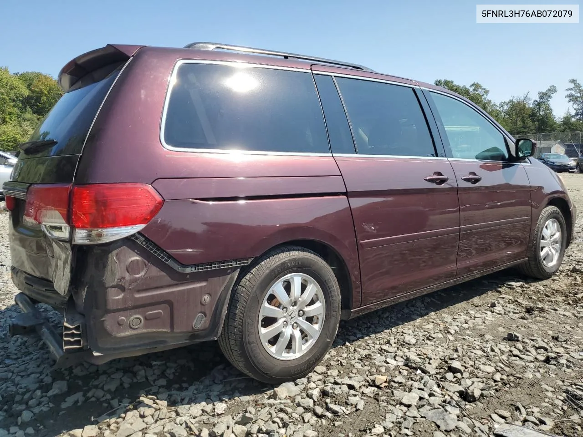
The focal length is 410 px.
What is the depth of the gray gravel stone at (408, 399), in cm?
227.5
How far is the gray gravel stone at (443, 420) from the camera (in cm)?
210.7
